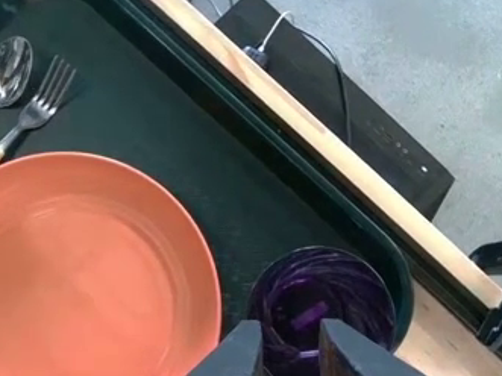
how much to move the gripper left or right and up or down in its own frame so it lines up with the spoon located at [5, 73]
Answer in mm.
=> To center the spoon located at [5, 73] on the tool axis, the gripper moves 219 mm left and 55 mm up.
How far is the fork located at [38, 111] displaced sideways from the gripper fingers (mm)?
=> The TCP must translate sideways to align with the fork located at [38, 111], by 192 mm left.
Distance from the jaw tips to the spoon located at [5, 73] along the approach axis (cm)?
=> Projected onto the approach axis, the distance from the fingertips to the spoon located at [5, 73] comes to 34.5 cm.
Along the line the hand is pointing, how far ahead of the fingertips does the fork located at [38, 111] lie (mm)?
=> The remaining forward travel before the fingers are even with the fork located at [38, 111] is 340 mm.
